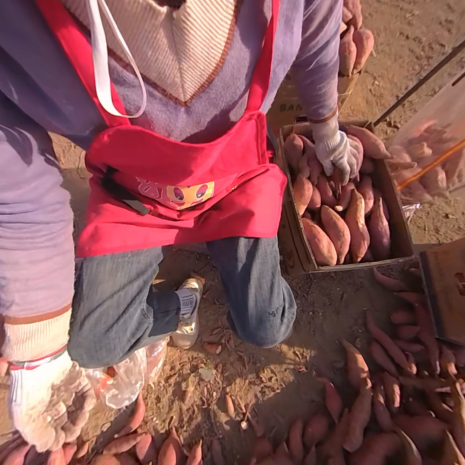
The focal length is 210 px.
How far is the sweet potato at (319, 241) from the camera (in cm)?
56.8
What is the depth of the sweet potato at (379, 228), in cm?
60.4
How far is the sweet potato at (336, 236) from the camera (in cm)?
57.9
